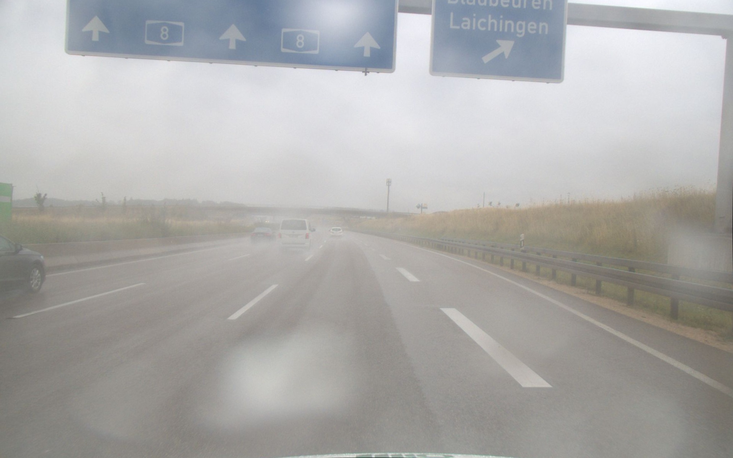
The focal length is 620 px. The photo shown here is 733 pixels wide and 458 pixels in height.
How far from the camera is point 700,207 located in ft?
77.2

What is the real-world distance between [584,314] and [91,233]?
21645 millimetres

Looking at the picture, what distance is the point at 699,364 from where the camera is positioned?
6935 mm

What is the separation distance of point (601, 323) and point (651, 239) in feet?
50.4

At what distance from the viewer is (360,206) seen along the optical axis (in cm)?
1794

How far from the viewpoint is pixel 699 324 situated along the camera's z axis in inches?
408

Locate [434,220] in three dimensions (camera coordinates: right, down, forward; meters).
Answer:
(1.79, -0.15, 17.89)

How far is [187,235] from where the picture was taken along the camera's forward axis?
4052cm

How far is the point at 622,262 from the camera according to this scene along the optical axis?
23.8 m

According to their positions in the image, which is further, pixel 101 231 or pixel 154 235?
pixel 154 235

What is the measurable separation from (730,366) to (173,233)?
110ft

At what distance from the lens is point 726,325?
10.3 meters

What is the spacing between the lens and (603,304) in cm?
1255

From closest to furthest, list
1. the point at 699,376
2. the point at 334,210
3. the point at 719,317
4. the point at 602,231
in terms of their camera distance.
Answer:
1. the point at 699,376
2. the point at 719,317
3. the point at 334,210
4. the point at 602,231

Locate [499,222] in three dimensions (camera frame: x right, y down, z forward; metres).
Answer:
(3.69, -0.09, 17.98)

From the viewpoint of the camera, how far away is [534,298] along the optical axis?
13433 mm

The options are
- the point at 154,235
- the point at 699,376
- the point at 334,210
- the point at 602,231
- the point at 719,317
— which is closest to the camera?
the point at 699,376

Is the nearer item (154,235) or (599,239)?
(599,239)

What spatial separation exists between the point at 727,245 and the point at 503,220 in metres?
6.16

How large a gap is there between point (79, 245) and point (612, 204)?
1016 inches

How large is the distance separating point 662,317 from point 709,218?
12817 mm

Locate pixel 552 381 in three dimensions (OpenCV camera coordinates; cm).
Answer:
(181, 151, 622)

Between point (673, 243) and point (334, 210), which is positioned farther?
point (673, 243)
